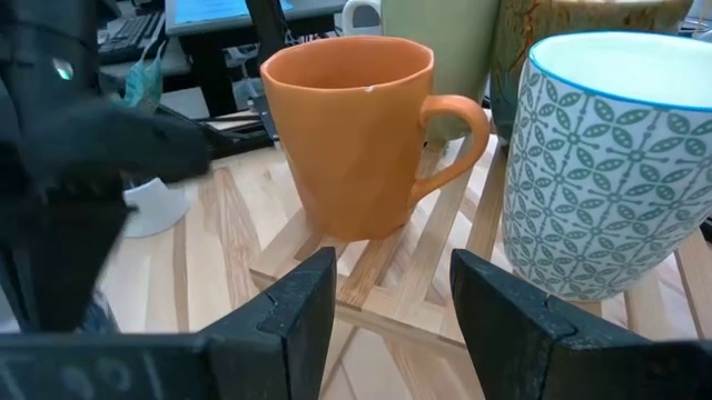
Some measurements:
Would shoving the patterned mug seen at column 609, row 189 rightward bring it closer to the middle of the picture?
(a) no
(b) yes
(a) no
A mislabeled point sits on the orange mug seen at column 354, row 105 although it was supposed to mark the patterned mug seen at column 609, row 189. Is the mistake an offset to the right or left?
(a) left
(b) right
(a) left
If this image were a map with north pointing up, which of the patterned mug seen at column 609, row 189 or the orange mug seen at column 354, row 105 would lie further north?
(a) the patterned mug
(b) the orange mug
(b) the orange mug
